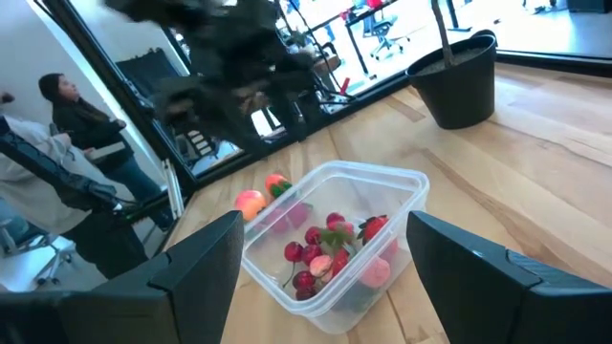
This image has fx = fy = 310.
distance camera the spot at pixel x=231, y=225
A) 2 in
B) 4 in
C) 7 in
Answer:
B) 4 in
When you look at this picture and think about how far things are from the camera, which would you say is nearer, the spot at pixel x=402, y=318 or the spot at pixel x=513, y=175?
A) the spot at pixel x=402, y=318
B) the spot at pixel x=513, y=175
Answer:
A) the spot at pixel x=402, y=318
Please tell me the depth of the spot at pixel x=571, y=179 as seen from the camera.
A) 104 in
B) 12 in
C) 24 in
D) 50 in
Answer:
B) 12 in
camera to the spot at pixel x=246, y=318 longer than camera to the spot at pixel x=349, y=129?
A) Yes
B) No
Answer:
B) No
How far does the spot at pixel x=574, y=27 lie from the point of view of this shot?
A) 110 in
B) 190 in
Answer:
A) 110 in
Find the real distance, not the image one, between the spot at pixel x=513, y=175 and the spot at pixel x=574, y=27.
A) 215 in
B) 141 in
Answer:
B) 141 in
